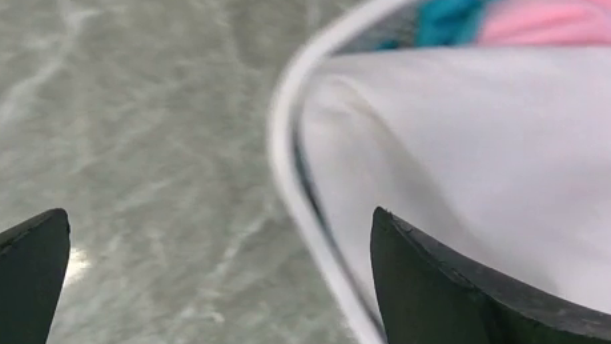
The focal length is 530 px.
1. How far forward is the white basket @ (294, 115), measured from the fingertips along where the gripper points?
11.5 centimeters
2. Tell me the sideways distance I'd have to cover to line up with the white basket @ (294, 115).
3.6 centimeters to the right
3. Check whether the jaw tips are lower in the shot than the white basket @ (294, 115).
yes
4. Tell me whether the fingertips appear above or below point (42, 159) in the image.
below
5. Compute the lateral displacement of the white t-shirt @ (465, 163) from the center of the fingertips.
10.8 centimeters to the right
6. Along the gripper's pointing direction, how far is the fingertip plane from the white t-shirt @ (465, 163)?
6.7 centimeters
